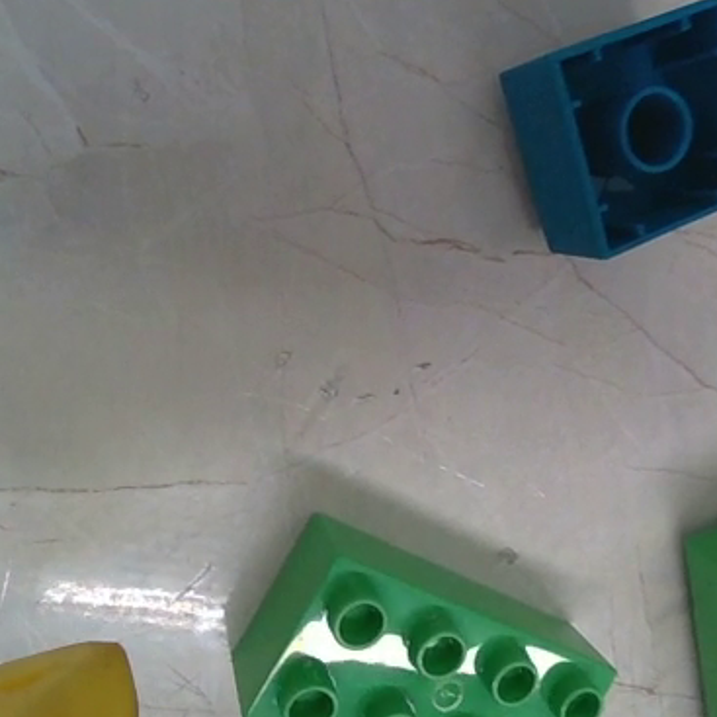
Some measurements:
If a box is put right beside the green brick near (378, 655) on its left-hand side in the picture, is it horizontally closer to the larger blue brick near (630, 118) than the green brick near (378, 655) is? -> No.
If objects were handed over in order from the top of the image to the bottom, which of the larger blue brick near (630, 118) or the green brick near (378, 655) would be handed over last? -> The green brick.
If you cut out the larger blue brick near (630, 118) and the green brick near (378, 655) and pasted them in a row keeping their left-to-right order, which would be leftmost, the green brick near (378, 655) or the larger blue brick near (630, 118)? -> The green brick.
